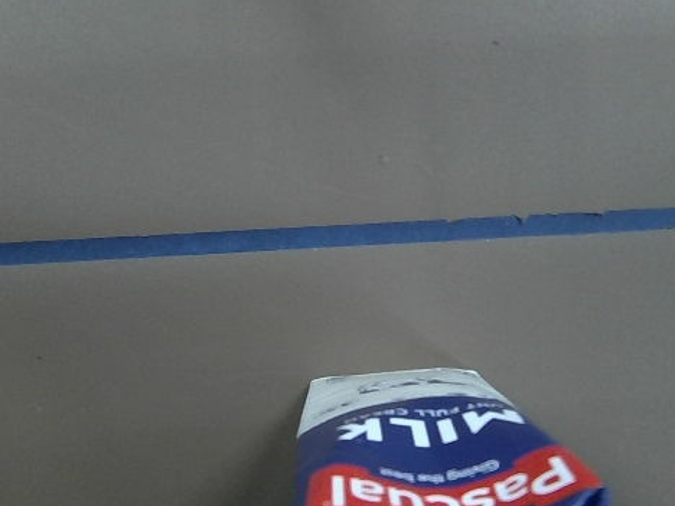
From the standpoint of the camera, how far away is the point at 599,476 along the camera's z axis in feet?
0.97

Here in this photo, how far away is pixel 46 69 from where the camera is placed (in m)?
0.30

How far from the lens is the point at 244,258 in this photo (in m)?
0.30

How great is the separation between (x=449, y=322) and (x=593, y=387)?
7.2cm

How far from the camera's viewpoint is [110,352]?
0.30 meters

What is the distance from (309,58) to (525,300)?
14.5 centimetres

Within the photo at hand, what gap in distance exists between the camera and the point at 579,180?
0.30 metres

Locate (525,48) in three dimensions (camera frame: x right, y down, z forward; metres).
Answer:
(0.084, -0.091, 0.301)

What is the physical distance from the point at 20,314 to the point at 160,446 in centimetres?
8.6

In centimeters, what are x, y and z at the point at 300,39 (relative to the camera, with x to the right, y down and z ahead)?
(-1.6, -9.4, 30.3)

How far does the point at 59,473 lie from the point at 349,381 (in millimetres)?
141

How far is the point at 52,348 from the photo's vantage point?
0.30m

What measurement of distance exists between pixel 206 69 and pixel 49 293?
122 millimetres

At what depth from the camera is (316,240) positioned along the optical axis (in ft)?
0.99

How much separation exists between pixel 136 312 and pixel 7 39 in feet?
0.44

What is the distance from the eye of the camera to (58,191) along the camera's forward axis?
0.999ft

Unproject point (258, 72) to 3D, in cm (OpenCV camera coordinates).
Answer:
(-3.5, -8.0, 30.3)

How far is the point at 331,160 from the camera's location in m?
0.30
